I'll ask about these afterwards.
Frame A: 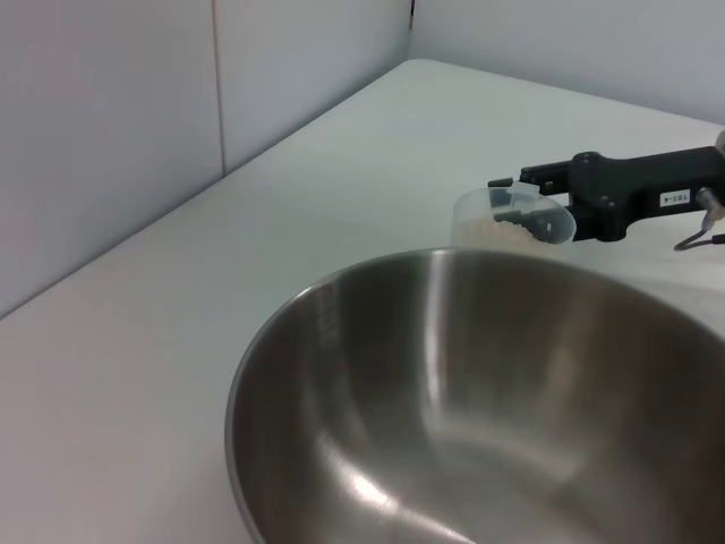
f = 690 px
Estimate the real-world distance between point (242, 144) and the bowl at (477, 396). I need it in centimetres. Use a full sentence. The direct distance between point (242, 144) and the bowl at (477, 396) works out to 33.0 cm.
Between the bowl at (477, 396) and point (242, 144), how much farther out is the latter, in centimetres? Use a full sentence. How much farther point (242, 144) is than the bowl at (477, 396) from the camera: 22.8 cm.
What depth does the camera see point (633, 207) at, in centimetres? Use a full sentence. The camera is separated from point (633, 207) by 43.3 cm.
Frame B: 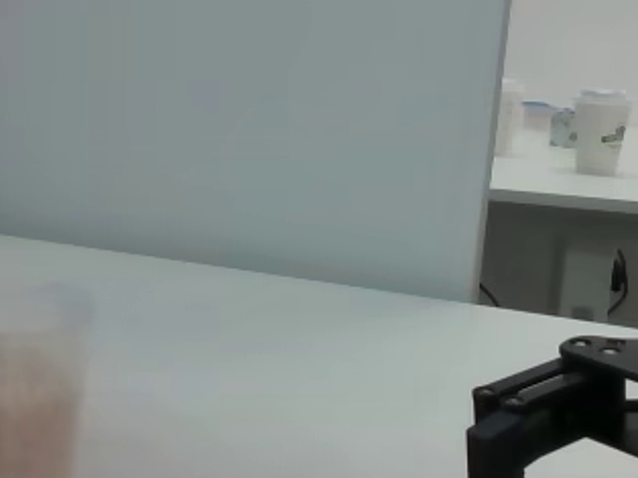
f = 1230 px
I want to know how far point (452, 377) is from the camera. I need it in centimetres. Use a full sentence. Judging by eye, point (452, 377) is 64.4 cm from the camera.
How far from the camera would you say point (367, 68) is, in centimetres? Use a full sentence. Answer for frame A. Point (367, 68) sits 76.6 cm from the camera.
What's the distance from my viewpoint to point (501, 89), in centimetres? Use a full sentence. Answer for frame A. Point (501, 89) sits 76.0 cm from the camera.
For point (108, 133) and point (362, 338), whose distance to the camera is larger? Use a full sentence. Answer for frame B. In terms of distance to the camera, between point (108, 133) and point (362, 338) the larger belongs to point (108, 133).
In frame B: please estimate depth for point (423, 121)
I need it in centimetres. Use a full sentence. The camera sees point (423, 121) at a depth of 80.5 cm.
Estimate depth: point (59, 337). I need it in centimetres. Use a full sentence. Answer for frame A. In camera coordinates, point (59, 337) has a depth of 41.1 cm.
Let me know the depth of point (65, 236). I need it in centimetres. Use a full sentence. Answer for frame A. Measured from the camera, point (65, 236) is 44.7 cm away.
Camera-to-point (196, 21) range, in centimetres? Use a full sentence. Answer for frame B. Point (196, 21) appears at a camera distance of 83.5 cm.
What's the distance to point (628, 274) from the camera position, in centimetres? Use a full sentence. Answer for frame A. From where the picture was taken, point (628, 274) is about 49.1 cm away.
